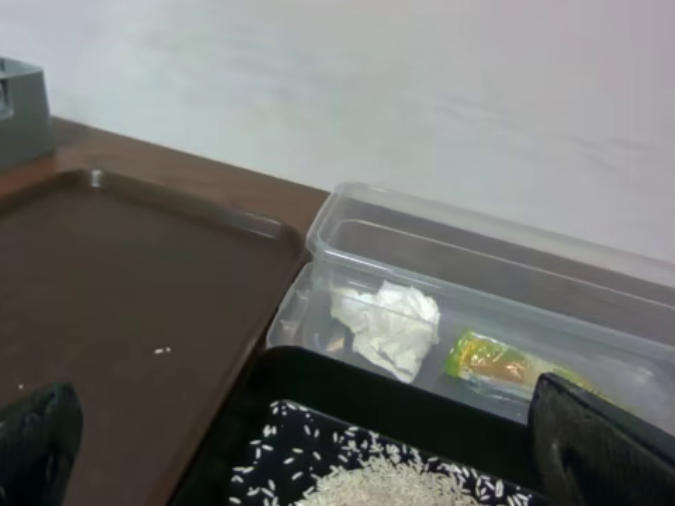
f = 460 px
Q: If I'm looking through this camera, how far away is the spot at pixel x=609, y=246?
A: About 587 mm from the camera.
Q: Report the depth value at the plain white wall at x=412, y=85.
A: It's about 550 mm away.
Q: Looking at this photo, what's the depth of the spot at pixel x=236, y=249?
A: The camera is 450 mm from the spot at pixel x=236, y=249.
Q: What is the depth value of the spot at pixel x=328, y=37?
A: 545 mm from the camera.
Q: Please tell me the depth of the spot at pixel x=512, y=368 as seen from the camera.
A: I'd estimate 345 mm.
Q: The spot at pixel x=461, y=420 — depth?
A: Maybe 285 mm.
